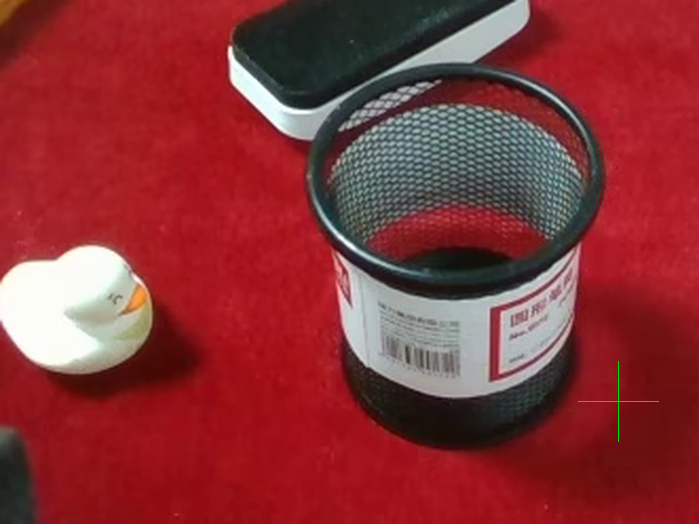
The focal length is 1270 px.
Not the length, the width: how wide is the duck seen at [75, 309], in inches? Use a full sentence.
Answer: Width-wise, the duck seen at [75, 309] comes in at 1.9 inches.
